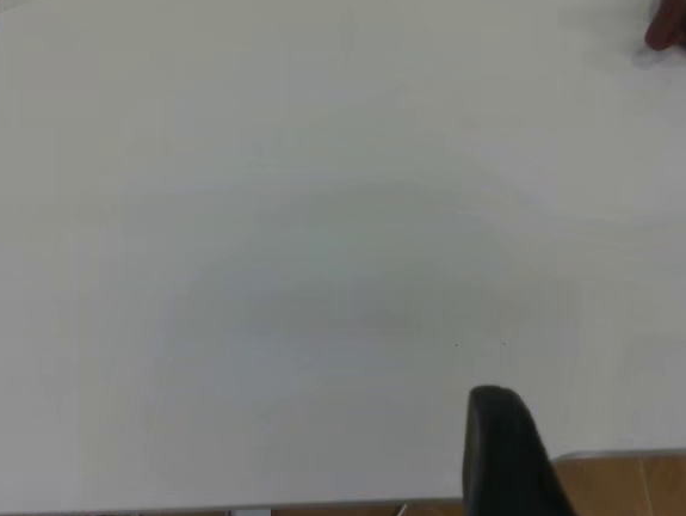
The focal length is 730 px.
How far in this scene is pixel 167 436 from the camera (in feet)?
1.61

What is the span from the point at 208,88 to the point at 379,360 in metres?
0.28

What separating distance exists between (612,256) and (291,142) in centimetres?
25.8

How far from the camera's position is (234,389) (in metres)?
0.50

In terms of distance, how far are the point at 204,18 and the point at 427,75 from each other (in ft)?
0.68

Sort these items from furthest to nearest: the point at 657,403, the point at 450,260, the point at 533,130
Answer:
the point at 533,130 → the point at 450,260 → the point at 657,403

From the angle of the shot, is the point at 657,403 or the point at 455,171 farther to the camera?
the point at 455,171

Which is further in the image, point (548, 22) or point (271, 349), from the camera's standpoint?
point (548, 22)

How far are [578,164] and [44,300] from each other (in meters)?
0.41

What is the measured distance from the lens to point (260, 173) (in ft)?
1.90

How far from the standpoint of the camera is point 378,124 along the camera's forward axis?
23.26 inches

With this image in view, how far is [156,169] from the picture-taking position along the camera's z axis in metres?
0.59

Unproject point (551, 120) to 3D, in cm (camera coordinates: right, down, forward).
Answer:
(16.3, -10.8, 57.9)

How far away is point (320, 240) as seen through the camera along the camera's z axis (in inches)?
21.55

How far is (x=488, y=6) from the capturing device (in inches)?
25.05

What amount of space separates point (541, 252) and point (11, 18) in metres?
0.51

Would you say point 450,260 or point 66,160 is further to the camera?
point 66,160

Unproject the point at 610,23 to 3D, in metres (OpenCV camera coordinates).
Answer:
(0.221, -0.195, 0.618)

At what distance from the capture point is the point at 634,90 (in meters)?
0.58

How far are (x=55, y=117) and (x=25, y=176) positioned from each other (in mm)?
59

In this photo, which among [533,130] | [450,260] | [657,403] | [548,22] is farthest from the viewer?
[548,22]

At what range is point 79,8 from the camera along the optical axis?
0.67 m

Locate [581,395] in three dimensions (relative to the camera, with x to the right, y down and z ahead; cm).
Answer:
(15.6, 9.0, 48.1)
